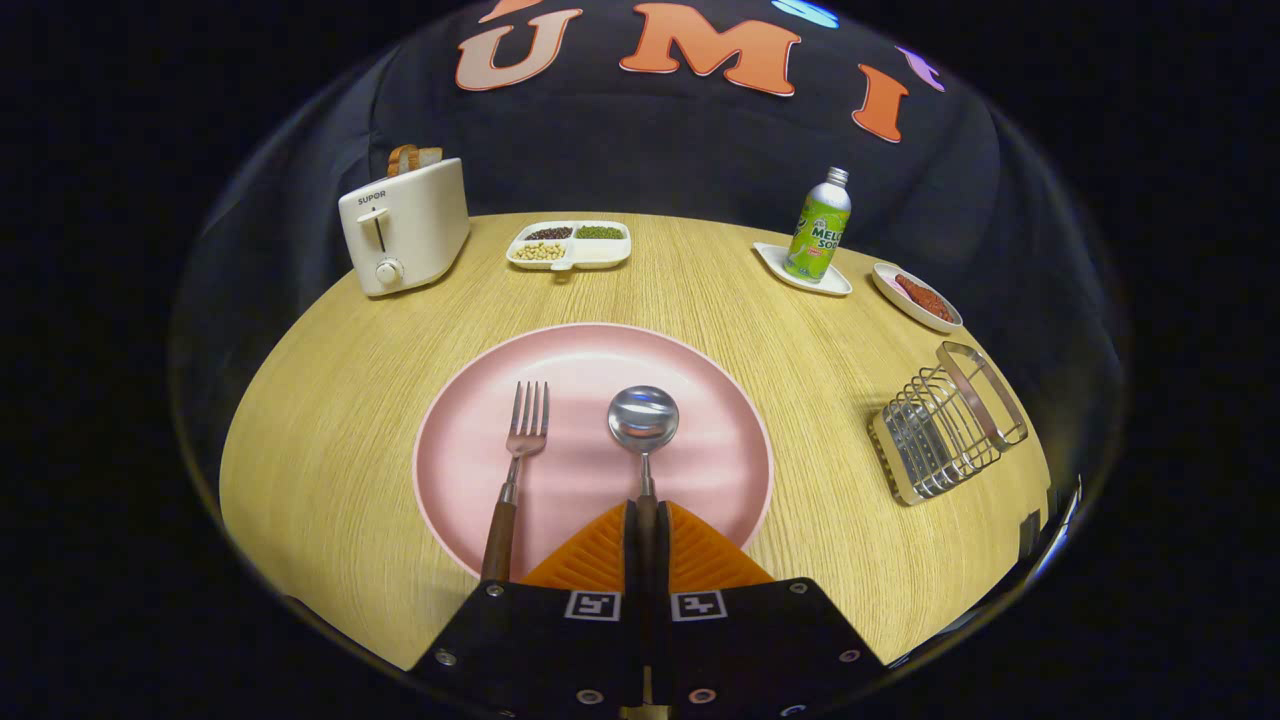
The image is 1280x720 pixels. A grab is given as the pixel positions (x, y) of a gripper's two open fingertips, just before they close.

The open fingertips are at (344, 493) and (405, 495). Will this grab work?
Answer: No

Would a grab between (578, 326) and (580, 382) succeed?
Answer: Yes

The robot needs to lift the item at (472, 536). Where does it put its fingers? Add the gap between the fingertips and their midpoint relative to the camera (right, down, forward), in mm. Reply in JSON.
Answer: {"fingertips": [[403, 492], [486, 484]], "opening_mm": 56, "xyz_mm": [-113, 73, 144]}

